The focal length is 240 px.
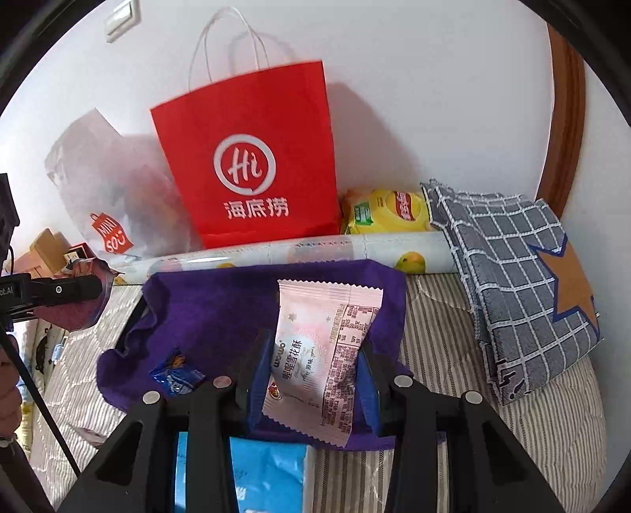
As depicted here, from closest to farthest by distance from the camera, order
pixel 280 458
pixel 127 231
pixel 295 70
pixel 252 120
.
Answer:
1. pixel 280 458
2. pixel 295 70
3. pixel 252 120
4. pixel 127 231

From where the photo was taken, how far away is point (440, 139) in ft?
1.056

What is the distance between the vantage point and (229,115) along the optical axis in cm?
22.6

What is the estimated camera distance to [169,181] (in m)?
0.360

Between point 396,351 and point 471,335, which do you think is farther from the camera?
point 471,335

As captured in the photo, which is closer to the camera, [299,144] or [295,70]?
[295,70]

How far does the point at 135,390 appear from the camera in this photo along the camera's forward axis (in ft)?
0.711

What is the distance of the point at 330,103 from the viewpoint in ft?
1.001

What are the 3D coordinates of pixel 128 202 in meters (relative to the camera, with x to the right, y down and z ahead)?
(-0.285, -0.112, 0.285)

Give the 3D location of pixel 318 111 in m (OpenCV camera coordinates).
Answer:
(0.007, -0.172, 0.215)

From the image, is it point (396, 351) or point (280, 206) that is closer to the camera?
point (396, 351)

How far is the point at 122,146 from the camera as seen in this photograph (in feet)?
0.854

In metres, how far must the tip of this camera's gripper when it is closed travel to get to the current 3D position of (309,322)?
0.022

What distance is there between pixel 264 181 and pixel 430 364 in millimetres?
293

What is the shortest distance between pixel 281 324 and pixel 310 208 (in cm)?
22.5

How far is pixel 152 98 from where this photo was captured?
0.273 metres

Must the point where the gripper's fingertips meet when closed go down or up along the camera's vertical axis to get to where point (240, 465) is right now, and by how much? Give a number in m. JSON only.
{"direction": "down", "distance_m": 0.095}

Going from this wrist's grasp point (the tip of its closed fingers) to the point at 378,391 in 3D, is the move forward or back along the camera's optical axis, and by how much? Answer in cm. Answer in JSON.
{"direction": "back", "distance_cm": 5.5}

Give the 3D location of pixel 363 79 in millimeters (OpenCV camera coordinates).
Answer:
(77, -290, 270)

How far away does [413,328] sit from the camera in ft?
0.856

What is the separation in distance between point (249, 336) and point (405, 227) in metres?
0.268

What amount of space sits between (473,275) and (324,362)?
0.213 m

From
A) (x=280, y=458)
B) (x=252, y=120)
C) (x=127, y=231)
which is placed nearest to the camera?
(x=280, y=458)

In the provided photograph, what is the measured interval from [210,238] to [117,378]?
26.0 centimetres

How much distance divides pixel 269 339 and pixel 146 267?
0.348 m

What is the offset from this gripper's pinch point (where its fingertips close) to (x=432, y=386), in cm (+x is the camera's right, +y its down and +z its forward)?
(12.2, 7.8, 7.7)

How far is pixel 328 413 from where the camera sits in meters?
0.098
